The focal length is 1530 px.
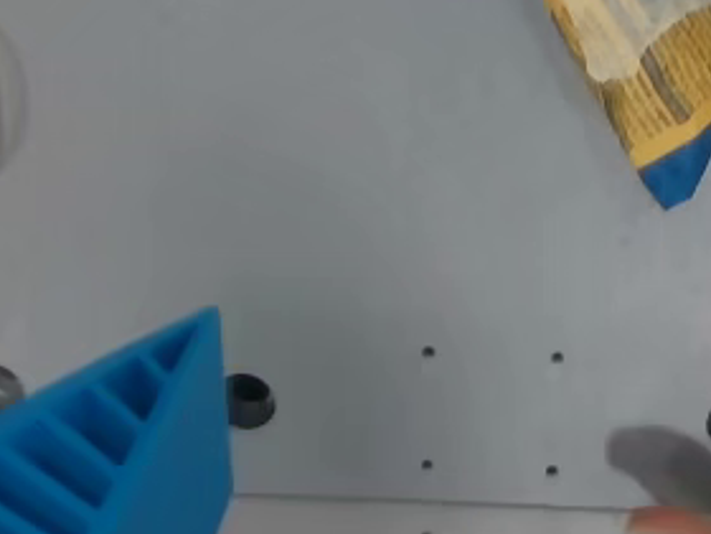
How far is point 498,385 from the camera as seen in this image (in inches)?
16.99

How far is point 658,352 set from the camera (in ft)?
1.38

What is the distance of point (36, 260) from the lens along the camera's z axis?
17.03 inches

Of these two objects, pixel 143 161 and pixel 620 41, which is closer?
pixel 620 41

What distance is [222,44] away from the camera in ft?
1.32

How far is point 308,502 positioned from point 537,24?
0.517 ft

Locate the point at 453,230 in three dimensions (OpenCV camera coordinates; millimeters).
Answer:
(26, -10, 414)

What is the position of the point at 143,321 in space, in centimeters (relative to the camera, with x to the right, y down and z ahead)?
(-5.8, 1.5, 43.7)

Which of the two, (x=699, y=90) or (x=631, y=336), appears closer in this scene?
(x=699, y=90)

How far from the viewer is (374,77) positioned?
400 millimetres

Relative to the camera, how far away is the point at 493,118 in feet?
1.31

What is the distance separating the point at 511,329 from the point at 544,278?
1.8 cm

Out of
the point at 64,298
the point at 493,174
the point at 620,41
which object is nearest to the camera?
the point at 620,41

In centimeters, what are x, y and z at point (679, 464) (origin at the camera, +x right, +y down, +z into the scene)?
(9.3, 5.7, 43.5)

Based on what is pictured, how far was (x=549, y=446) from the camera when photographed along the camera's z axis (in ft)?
1.44

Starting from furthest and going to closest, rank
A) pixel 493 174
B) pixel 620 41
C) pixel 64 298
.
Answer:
pixel 64 298, pixel 493 174, pixel 620 41

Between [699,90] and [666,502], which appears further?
[666,502]

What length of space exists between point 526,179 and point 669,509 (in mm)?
102

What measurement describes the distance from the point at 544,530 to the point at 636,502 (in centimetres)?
2.9

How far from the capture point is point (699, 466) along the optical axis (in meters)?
0.43

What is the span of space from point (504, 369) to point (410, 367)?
27 mm

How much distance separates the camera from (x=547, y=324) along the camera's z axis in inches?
16.62

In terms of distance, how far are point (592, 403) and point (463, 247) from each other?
6.0cm
